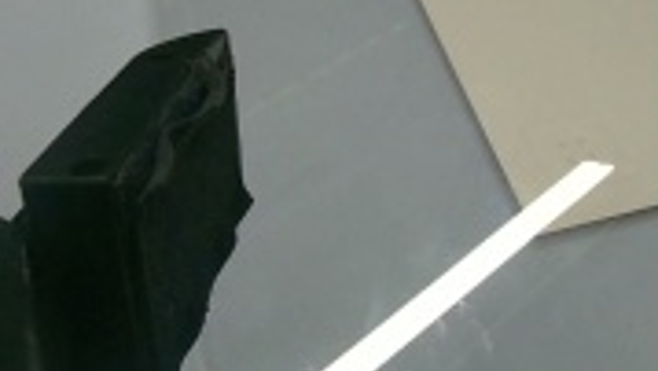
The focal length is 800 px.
[request] Ranking the point at (108, 38) and the point at (351, 200) by distance from the camera, which comes out farther?
[1] the point at (108, 38)
[2] the point at (351, 200)
[reply] [1] the point at (108, 38)
[request] Estimate depth: the point at (284, 281).
[1] 30.3 cm
[2] 19.6 cm
[reply] [2] 19.6 cm
[request] In this picture, how far from the camera is the point at (560, 167)?
[1] 21.1 cm
[2] 8.2 cm
[3] 13.1 cm
[reply] [1] 21.1 cm
[request] distance the point at (560, 167) and the point at (380, 292)
[1] 3.3 cm
[2] 6.1 cm
[3] 11.5 cm
[4] 21.7 cm
[reply] [2] 6.1 cm
[request] Estimate the true distance between the point at (369, 299) and the point at (284, 281).
[reply] 2.1 cm.
[request] Range to the point at (380, 292)?
[1] 178.2 cm
[2] 19.2 cm
[3] 40.3 cm
[4] 84.8 cm
[reply] [2] 19.2 cm
